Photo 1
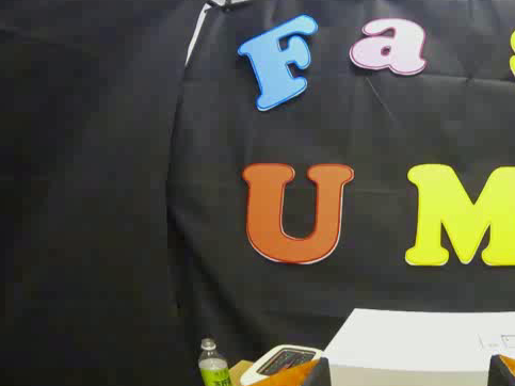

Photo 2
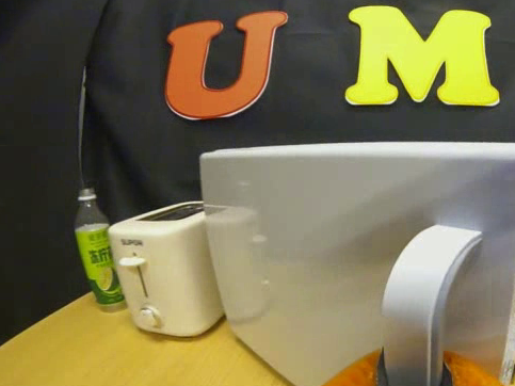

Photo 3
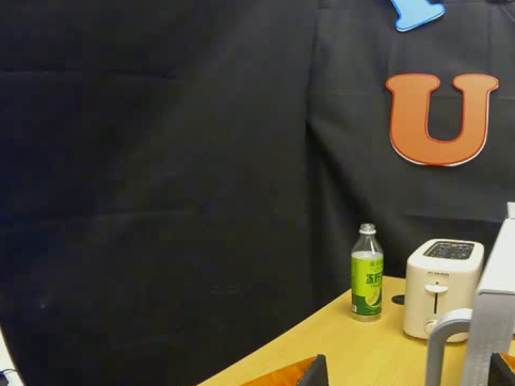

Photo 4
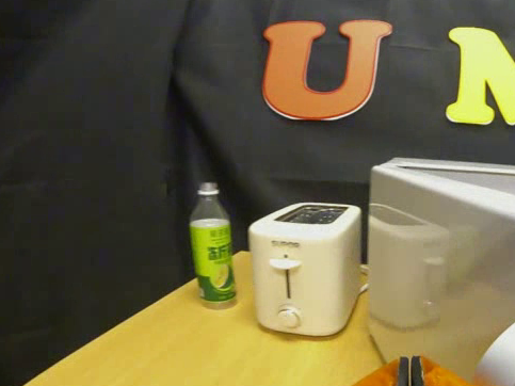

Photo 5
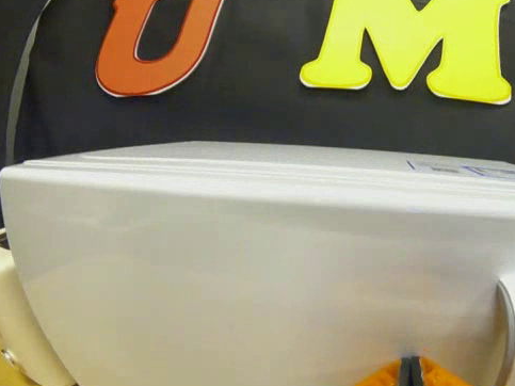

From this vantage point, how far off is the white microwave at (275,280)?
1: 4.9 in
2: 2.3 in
1
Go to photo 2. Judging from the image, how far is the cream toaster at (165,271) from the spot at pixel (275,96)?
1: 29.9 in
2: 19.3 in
2
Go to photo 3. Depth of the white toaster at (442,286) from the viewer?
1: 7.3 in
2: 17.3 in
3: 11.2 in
2
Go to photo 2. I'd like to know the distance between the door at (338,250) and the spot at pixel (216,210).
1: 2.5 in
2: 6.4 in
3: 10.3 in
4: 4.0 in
2
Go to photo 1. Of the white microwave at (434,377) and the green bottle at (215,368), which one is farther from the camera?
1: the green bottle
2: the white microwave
1
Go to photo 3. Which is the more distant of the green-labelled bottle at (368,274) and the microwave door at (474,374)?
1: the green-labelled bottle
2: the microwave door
1
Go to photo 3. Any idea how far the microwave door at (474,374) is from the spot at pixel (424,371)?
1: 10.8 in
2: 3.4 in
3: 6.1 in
1
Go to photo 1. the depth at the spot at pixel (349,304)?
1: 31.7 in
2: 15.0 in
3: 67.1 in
1
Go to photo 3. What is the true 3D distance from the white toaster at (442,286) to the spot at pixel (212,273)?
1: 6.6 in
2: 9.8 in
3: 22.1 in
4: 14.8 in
3
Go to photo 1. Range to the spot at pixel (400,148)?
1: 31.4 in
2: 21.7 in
1
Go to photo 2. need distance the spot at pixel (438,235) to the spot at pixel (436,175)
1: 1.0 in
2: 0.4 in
1
